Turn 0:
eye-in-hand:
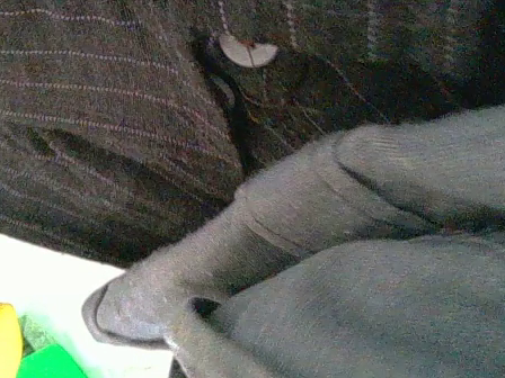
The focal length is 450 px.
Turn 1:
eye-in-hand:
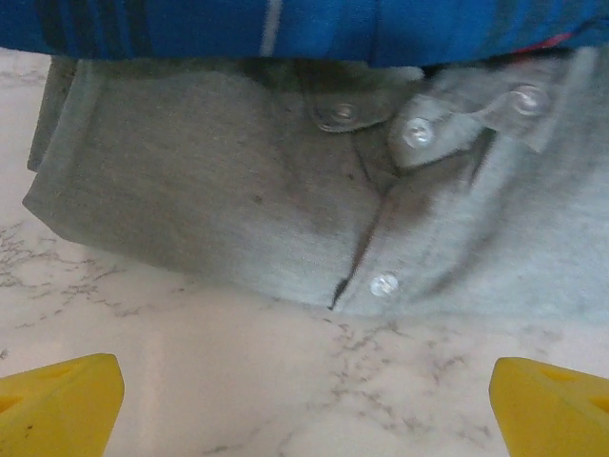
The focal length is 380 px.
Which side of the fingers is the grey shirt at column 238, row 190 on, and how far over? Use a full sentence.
The lateral offset of the grey shirt at column 238, row 190 from the gripper fingertips is 2.7 cm left.
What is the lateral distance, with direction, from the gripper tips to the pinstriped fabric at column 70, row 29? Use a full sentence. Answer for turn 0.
The arm's lateral step to align the jaws with the pinstriped fabric at column 70, row 29 is 3.2 cm left.
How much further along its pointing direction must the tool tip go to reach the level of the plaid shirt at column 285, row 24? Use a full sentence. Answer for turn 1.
Counting only the direction the gripper points, the plaid shirt at column 285, row 24 is ahead of the jaw tips by 5.9 cm.
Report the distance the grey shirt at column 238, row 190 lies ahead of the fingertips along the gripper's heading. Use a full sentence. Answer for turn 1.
Counting only the direction the gripper points, the grey shirt at column 238, row 190 is ahead of the jaw tips by 7.1 cm.
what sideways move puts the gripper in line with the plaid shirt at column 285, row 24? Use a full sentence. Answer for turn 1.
Measured left/right from the fingertips, the plaid shirt at column 285, row 24 sits 0.7 cm left.
